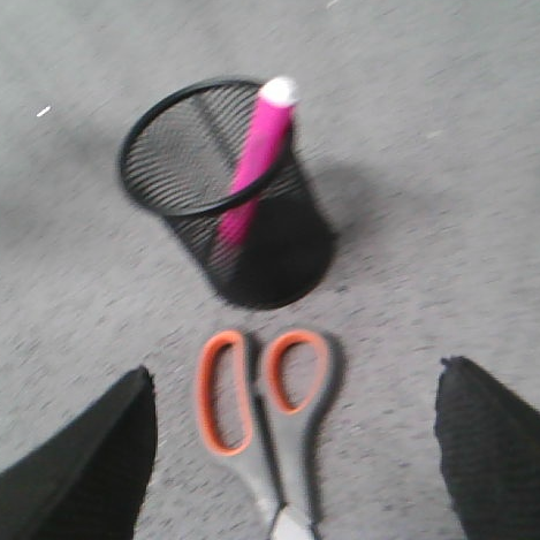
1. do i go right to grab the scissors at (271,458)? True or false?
false
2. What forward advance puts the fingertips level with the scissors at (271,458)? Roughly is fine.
Still 11 cm.
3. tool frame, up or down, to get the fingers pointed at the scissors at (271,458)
Move the gripper down.
